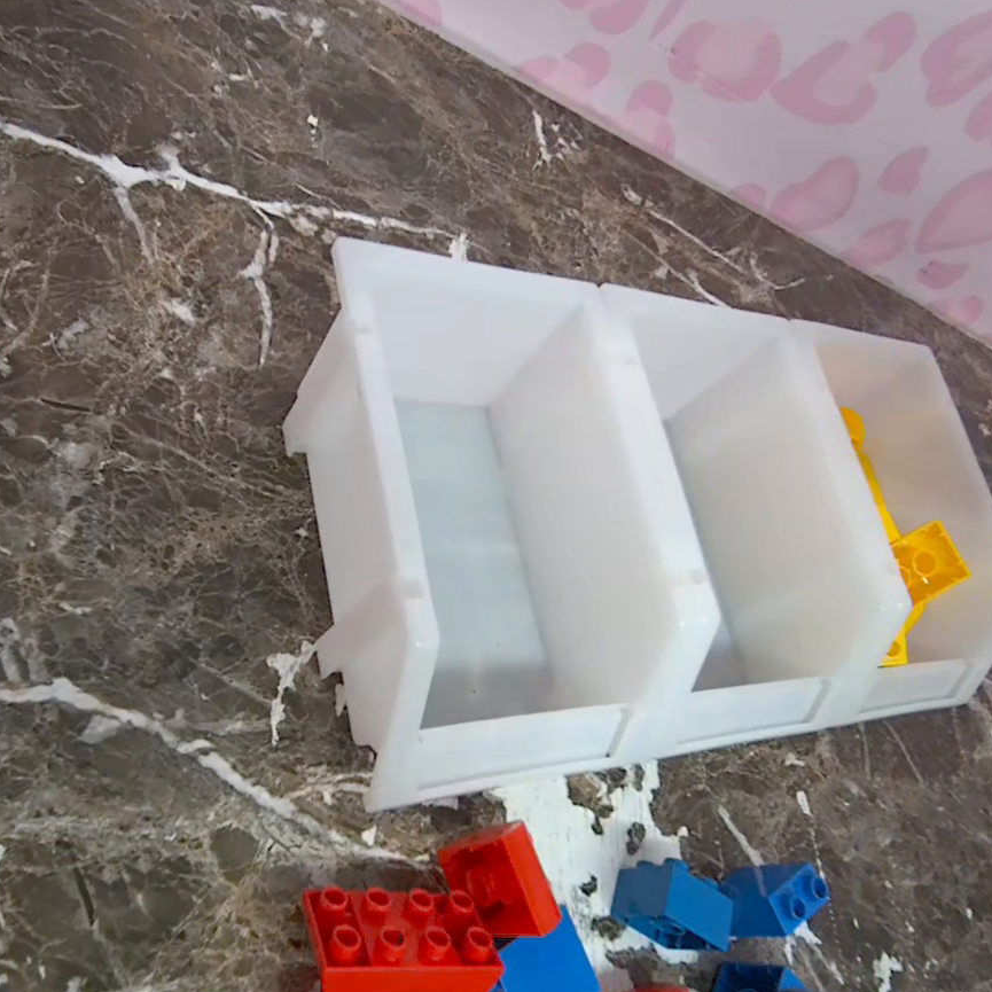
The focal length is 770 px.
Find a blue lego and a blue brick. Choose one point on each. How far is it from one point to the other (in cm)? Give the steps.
Blue lego: pixel (665, 901), depth ≈ 29.6 cm
Blue brick: pixel (551, 983), depth ≈ 28.1 cm
Difference across the image ≈ 5.2 cm
Depth difference = 29.6 - 28.1 = 1.5 cm
Total distance = sqrt(difference across the image^2 + depth difference^2) = sqrt(5.2^2 + 1.5^2) = 5.4 cm
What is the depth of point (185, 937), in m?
0.25
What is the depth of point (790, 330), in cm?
37.4
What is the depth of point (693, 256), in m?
0.51
